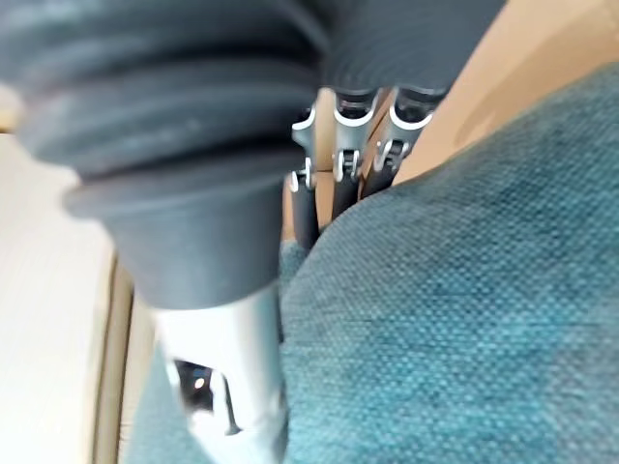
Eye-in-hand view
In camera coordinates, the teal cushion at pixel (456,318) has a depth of 3 in.
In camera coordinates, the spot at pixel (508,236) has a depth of 3 in.
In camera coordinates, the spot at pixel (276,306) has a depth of 3 in.
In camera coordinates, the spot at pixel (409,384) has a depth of 3 in.
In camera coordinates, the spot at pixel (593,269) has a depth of 3 in.
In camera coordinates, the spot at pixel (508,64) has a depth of 6 in.
